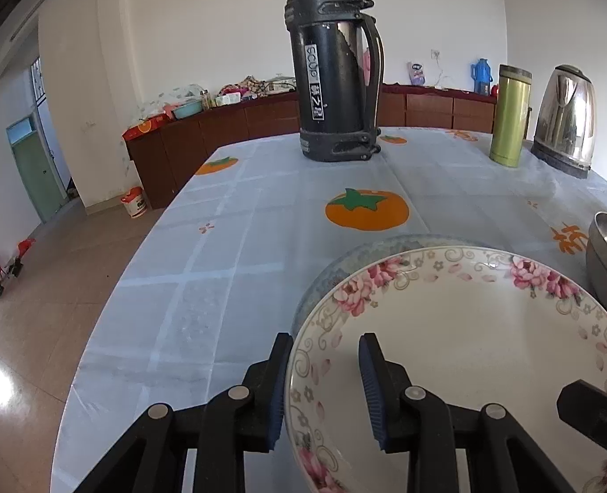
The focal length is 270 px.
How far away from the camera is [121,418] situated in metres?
0.131

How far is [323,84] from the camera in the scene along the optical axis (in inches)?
13.46

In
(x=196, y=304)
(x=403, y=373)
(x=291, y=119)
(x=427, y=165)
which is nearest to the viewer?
(x=403, y=373)

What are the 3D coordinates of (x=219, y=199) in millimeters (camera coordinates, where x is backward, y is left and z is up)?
(-363, 116, 66)

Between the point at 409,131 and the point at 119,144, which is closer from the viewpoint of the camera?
the point at 409,131

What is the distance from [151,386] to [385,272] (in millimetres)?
175

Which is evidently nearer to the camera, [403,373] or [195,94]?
[403,373]

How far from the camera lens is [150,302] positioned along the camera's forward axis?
0.220m

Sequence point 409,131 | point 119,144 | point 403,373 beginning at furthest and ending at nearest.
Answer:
point 119,144 → point 409,131 → point 403,373

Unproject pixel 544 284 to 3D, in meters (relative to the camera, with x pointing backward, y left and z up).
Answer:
(-0.119, -0.150, -0.020)

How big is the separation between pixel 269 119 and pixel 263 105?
122 mm

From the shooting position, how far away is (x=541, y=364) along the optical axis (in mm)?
100

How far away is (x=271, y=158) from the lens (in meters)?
0.467

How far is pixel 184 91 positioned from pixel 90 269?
1.757 metres

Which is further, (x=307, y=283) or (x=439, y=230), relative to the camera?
(x=439, y=230)

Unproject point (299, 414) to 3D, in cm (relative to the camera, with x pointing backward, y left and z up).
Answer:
(-8.5, 0.2, -6.0)

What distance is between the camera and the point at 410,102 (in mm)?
1767

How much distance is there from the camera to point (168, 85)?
2066 millimetres

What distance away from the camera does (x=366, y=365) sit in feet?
0.316

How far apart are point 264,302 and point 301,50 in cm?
34.8

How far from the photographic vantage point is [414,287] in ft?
0.485

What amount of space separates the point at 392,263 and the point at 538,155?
576mm

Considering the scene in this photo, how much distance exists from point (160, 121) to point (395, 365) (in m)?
2.554
